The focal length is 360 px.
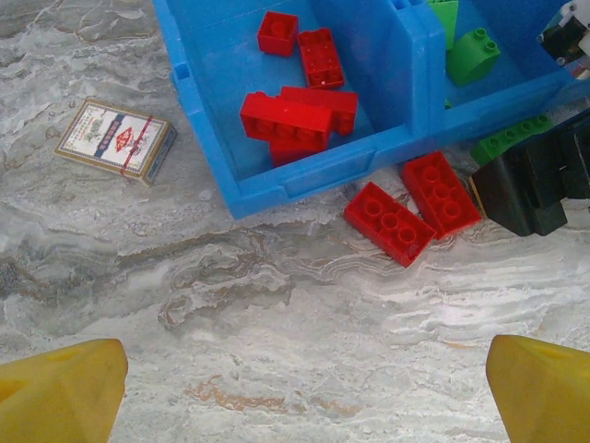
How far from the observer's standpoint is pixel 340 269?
0.931 ft

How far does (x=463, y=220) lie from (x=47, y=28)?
0.459m

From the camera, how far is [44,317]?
0.922ft

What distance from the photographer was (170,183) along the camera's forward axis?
0.316 m

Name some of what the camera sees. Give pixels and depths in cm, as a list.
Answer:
- table (277, 278): 28.4 cm

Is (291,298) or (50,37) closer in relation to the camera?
(291,298)

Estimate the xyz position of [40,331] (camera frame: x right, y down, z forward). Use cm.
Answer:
(-20.2, 8.5, 27.8)

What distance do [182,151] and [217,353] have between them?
0.581 feet

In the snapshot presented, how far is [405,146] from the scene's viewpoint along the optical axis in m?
0.260

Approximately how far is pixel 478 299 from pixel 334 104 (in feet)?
0.617

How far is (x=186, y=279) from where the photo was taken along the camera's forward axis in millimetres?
287

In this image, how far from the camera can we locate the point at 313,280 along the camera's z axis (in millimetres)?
282

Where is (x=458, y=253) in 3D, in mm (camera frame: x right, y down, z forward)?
(125, 25, 284)

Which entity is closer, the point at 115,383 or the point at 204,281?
the point at 115,383

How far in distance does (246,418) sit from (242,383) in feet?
0.076

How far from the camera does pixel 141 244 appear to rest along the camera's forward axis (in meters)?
0.298

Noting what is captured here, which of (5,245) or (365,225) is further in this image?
(5,245)

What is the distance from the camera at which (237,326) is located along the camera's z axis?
273 millimetres
